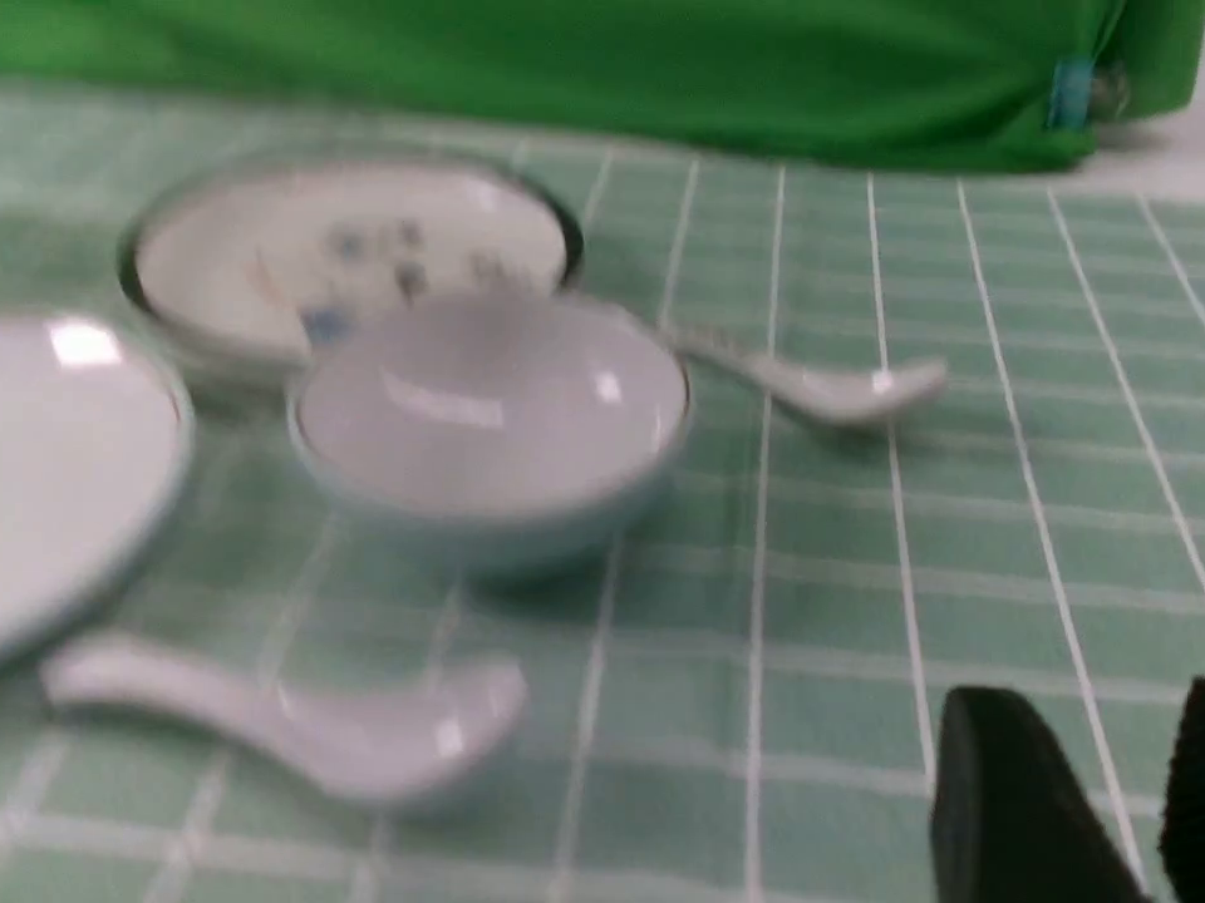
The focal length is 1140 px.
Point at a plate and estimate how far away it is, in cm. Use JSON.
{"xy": [278, 248], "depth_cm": 52.2}
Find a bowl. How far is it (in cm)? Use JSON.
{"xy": [490, 415], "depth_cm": 42.3}
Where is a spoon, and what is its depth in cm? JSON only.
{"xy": [383, 748], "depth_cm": 30.1}
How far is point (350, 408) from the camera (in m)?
0.385
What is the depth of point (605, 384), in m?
0.408
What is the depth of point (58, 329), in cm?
43.2
